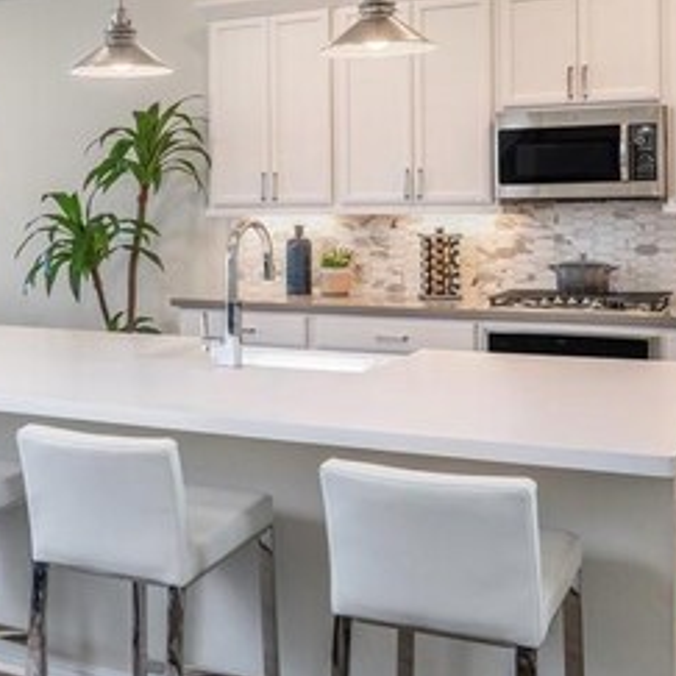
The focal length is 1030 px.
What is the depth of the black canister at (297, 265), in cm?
535.5
